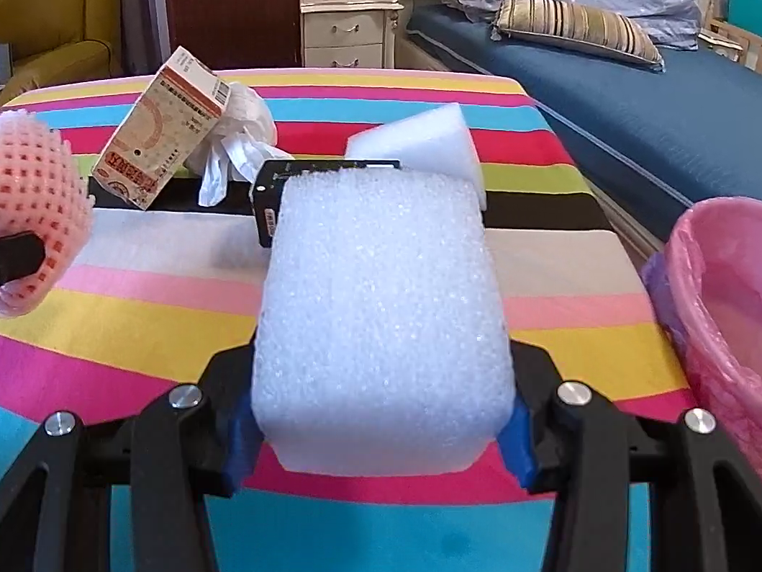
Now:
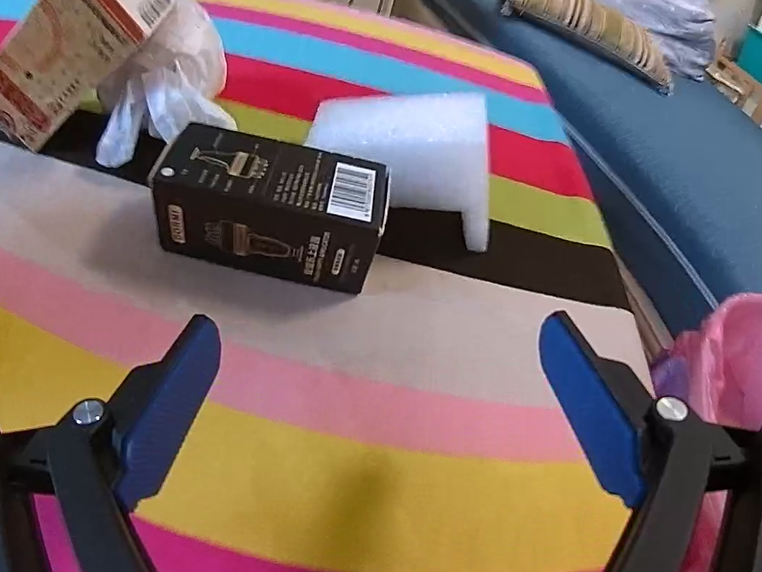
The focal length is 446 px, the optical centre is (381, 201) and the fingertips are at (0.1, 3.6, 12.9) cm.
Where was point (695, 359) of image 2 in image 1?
[669, 252]
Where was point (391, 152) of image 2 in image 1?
[403, 155]
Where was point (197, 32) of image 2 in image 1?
[253, 105]
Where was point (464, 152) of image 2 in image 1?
[457, 151]
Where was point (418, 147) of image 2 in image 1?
[424, 155]
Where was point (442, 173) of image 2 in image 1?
[444, 167]
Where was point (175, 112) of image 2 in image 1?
[252, 159]
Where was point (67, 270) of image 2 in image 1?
[198, 272]
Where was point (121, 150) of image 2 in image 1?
[217, 192]
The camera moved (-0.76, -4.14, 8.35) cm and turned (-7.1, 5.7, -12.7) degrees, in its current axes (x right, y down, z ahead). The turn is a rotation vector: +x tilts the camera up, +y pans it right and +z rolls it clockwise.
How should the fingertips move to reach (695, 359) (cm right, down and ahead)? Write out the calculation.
Match in image 1: (669, 252)
Lens distortion: too large to triangulate
Depth by eye ≈ 16.6 cm
Right of the camera ≈ 15.2 cm
Down from the camera ≈ 7.6 cm
Offset = (right, down, depth) - fingertips = (15.2, 7.6, 16.6) - (0.1, 3.6, 12.9) = (15.1, 4.0, 3.7) cm
If I closed now, would that point be between the fingertips? no
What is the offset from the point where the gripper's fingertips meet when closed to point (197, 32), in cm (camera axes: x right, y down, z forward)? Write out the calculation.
Match in image 1: (253, 105)
Lens distortion: too large to triangulate
Depth by eye ≈ 18.9 cm
Right of the camera ≈ -8.8 cm
Down from the camera ≈ -8.1 cm
Offset = (right, down, depth) - fingertips = (-8.8, -8.1, 18.9) - (0.1, 3.6, 12.9) = (-8.9, -11.7, 6.0) cm
If I closed now, would that point be between the fingertips? no
